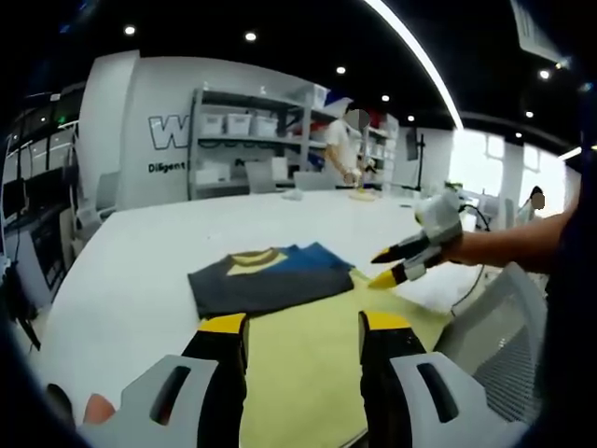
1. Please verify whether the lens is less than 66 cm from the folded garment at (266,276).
Yes
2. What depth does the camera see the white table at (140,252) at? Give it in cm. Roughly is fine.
41 cm
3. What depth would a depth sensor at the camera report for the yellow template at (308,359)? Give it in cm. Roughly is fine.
21 cm
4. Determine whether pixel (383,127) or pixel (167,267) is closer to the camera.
Pixel (167,267)
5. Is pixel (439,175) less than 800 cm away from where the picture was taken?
Yes
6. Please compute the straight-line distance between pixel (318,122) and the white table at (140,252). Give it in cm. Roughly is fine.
352 cm
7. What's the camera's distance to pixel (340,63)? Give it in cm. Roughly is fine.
272 cm
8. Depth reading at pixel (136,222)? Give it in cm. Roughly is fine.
61 cm
